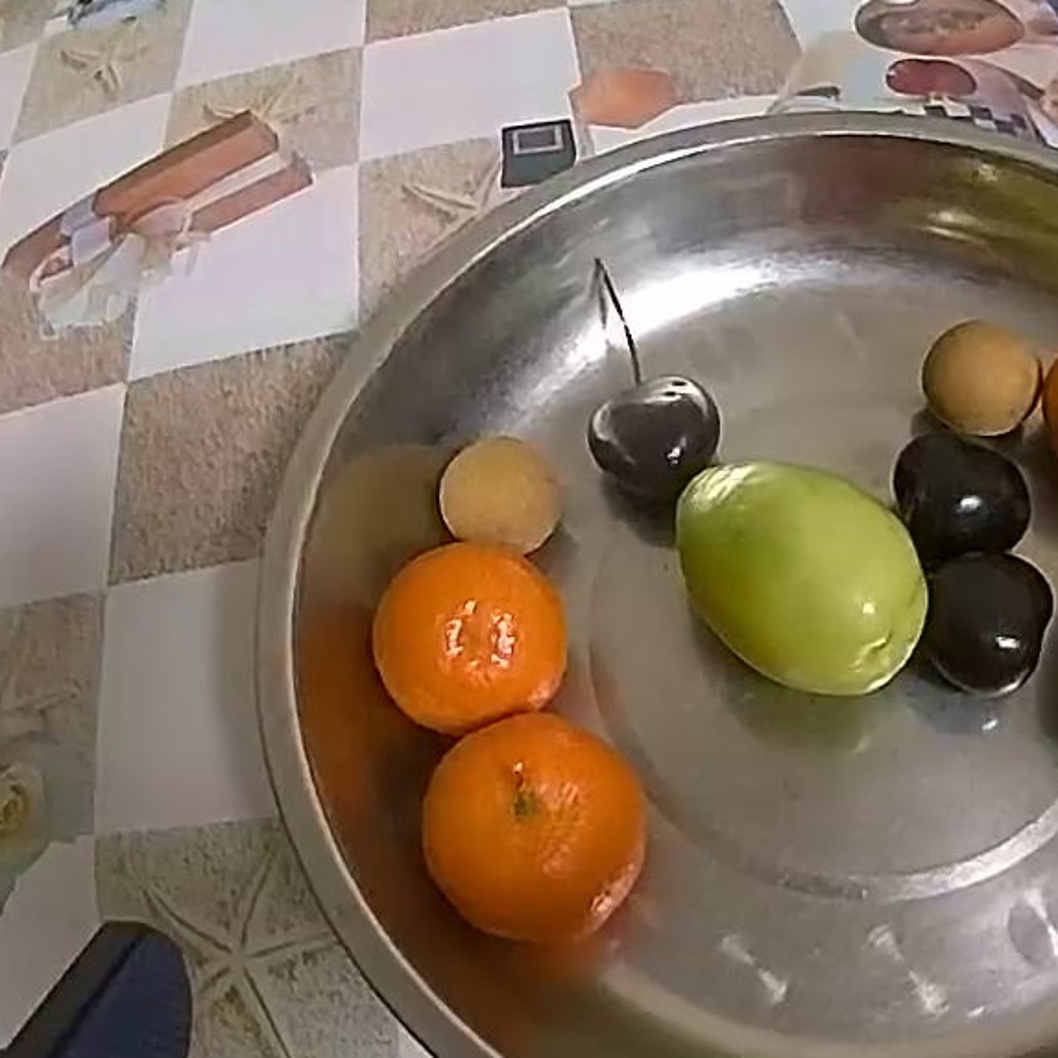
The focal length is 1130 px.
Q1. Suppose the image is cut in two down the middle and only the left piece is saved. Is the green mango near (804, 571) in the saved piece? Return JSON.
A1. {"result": "no"}

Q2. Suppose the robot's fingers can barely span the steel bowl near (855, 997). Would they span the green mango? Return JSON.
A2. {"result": "yes"}

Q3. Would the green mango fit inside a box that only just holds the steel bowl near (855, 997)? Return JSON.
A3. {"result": "yes"}

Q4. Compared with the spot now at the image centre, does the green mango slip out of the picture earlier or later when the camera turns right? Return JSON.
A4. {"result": "later"}

